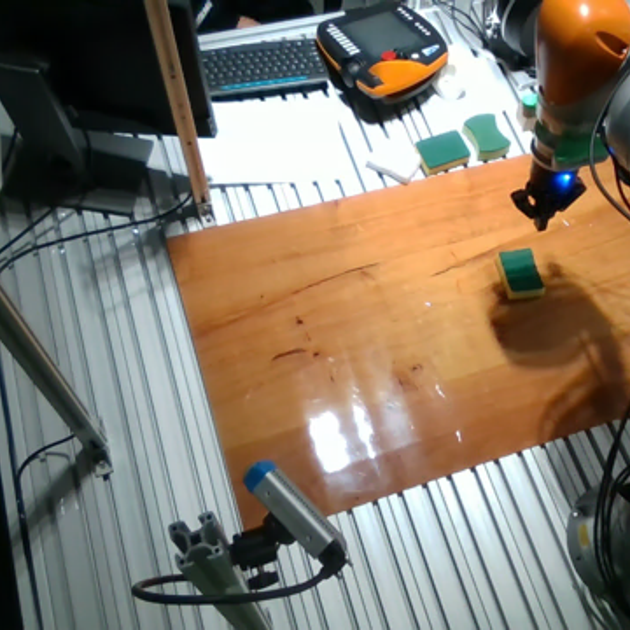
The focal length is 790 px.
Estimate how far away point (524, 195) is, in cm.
125.3
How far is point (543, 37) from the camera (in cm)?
101.2
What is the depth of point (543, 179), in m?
1.21
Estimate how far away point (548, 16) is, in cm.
99.2
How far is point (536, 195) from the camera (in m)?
1.25
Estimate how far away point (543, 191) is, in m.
1.25
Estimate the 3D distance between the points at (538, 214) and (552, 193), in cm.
4.9
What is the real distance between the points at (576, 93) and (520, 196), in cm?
24.3
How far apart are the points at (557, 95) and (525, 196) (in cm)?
22.8
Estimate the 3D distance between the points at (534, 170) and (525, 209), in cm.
7.3
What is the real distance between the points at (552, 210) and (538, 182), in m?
0.09
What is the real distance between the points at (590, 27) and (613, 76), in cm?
7.9
